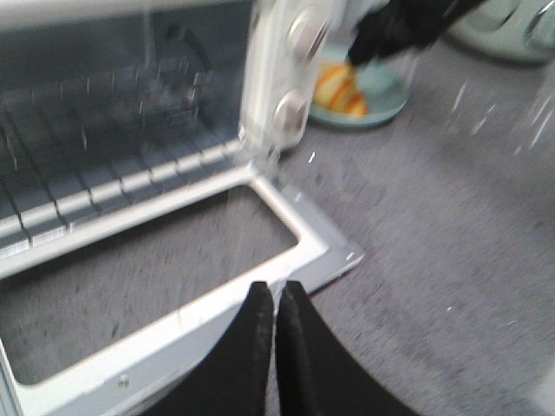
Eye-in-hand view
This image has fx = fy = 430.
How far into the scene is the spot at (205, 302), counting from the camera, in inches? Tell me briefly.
Depth: 12.1 in.
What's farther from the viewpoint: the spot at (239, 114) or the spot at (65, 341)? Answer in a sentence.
The spot at (239, 114) is farther.
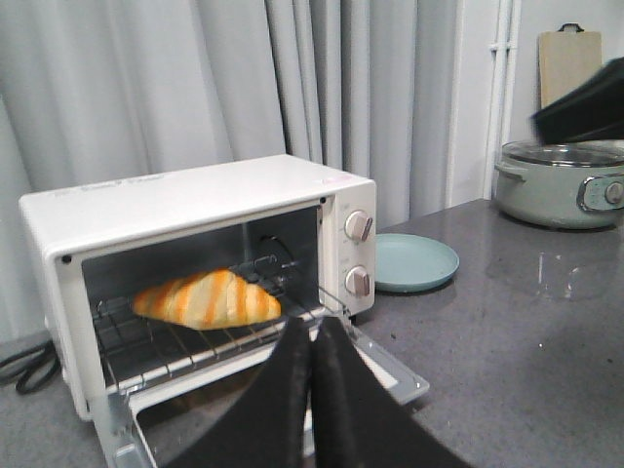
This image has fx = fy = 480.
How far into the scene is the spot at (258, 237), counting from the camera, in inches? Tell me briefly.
Depth: 27.1 in.
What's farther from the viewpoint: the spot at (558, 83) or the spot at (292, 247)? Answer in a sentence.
The spot at (558, 83) is farther.
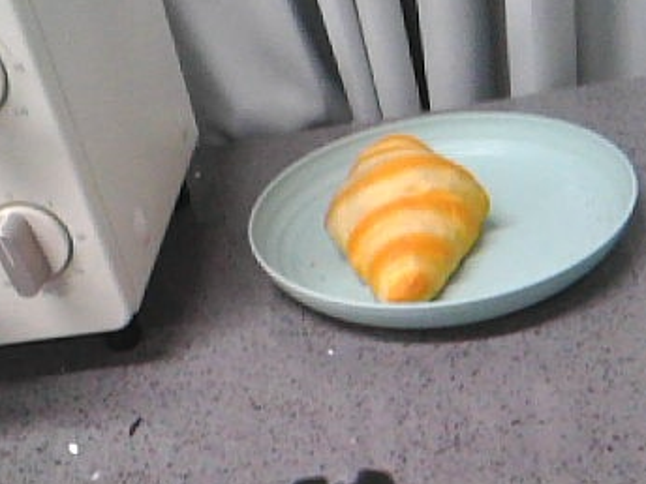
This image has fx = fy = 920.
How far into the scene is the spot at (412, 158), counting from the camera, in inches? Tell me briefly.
Depth: 18.4 in.
